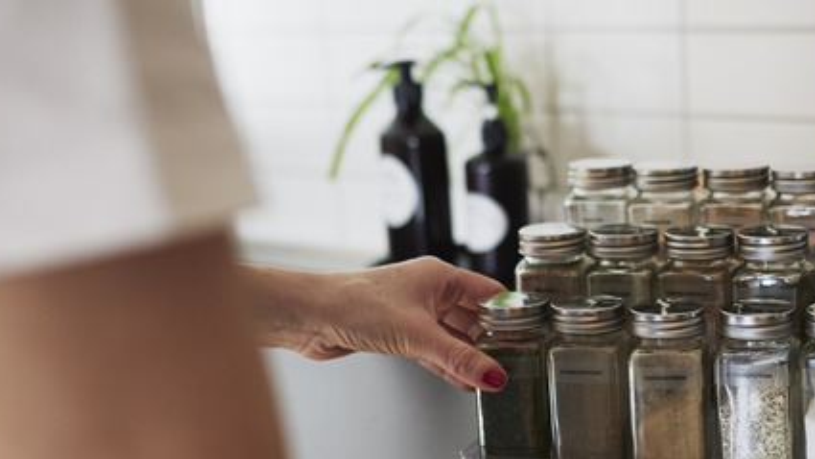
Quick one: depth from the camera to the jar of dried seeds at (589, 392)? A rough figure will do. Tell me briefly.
Depth: 127 centimetres.
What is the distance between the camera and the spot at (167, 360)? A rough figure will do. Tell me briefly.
Around 82 centimetres.
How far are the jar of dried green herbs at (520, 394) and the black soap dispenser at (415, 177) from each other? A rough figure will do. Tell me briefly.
The distance is about 51 centimetres.
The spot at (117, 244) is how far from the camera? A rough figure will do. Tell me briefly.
Around 82 centimetres.
